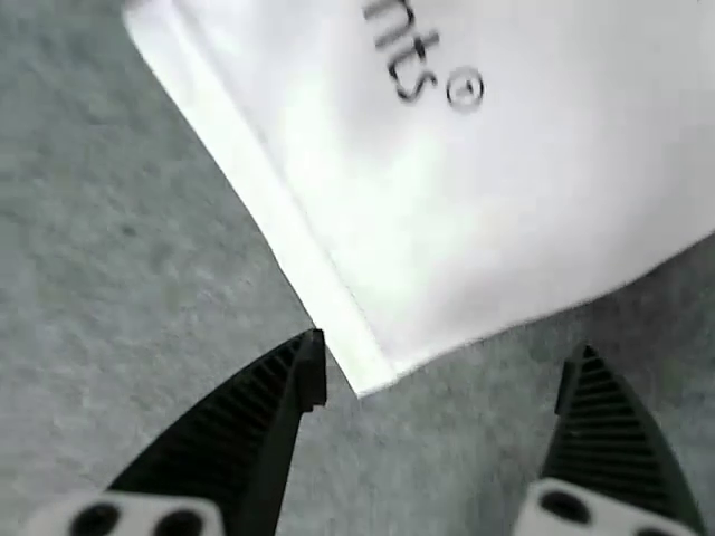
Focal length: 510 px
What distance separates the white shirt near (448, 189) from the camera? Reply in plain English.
In camera coordinates, the white shirt near (448, 189) has a depth of 6.9 inches.

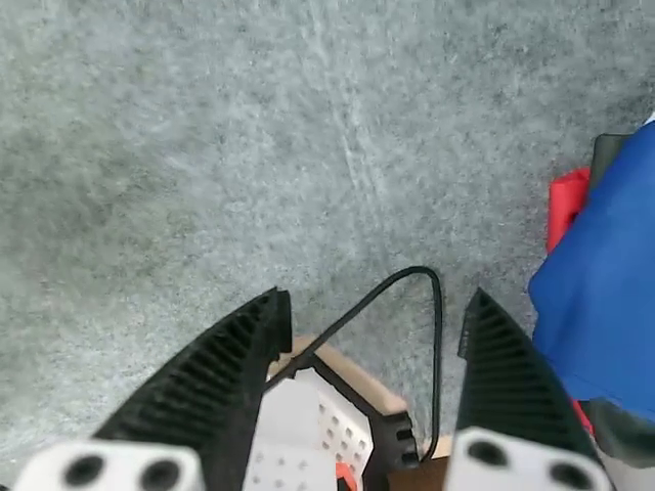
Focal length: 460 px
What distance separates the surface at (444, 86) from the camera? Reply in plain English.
In camera coordinates, the surface at (444, 86) has a depth of 7.8 inches.

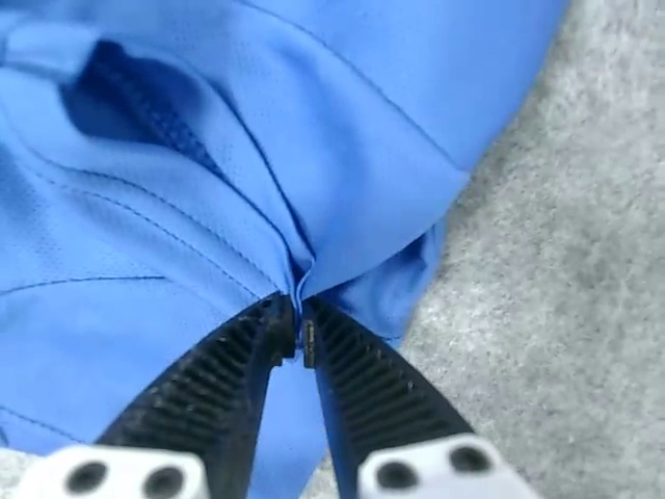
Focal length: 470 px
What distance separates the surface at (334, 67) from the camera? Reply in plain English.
In camera coordinates, the surface at (334, 67) has a depth of 4.4 inches.

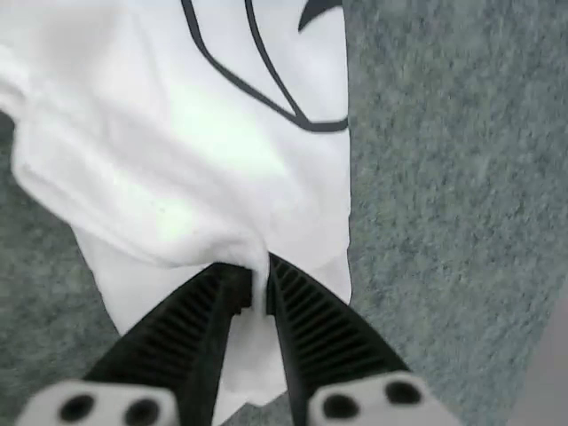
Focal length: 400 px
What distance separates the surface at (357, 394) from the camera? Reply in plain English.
In camera coordinates, the surface at (357, 394) has a depth of 3.0 inches.

